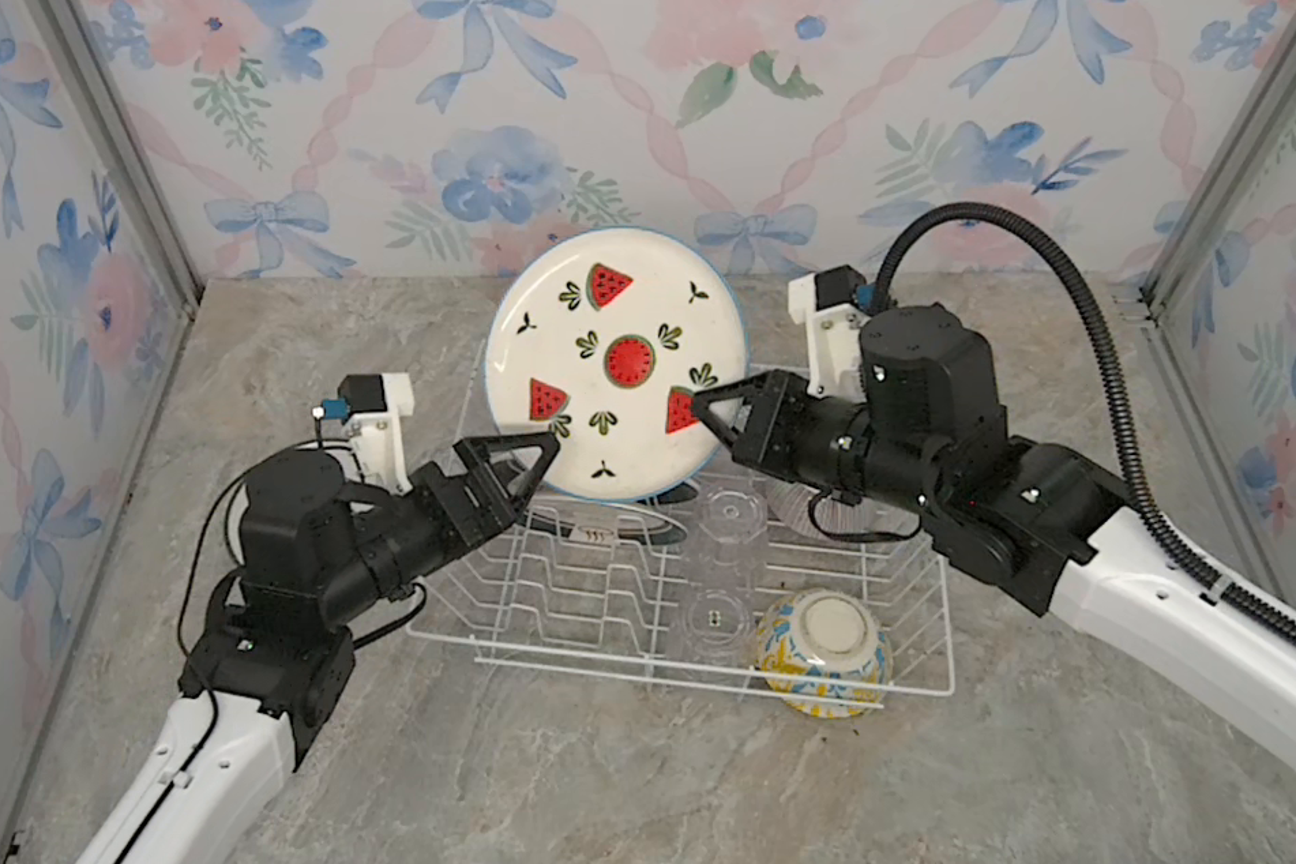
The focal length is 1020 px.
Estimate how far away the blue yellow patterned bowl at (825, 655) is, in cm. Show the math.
Endpoints: (825, 589), (825, 721)
True span ≈ 11.1 cm
Apparent span = 721 − 589 = 132 px
Distance from the camera = focal length × true span / apparent span = 1020 × 11.1 / 132 = 85.8 cm
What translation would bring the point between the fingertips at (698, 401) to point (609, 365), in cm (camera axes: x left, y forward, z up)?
6.4, 2.2, 2.6
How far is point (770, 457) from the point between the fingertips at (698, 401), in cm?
11.0
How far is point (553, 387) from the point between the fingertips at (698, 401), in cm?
11.2
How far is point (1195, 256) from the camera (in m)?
1.162
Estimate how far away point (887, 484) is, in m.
0.606
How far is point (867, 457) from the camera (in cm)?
61.3
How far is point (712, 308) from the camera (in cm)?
73.9
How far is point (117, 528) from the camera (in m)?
1.075
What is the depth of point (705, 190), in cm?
115.8
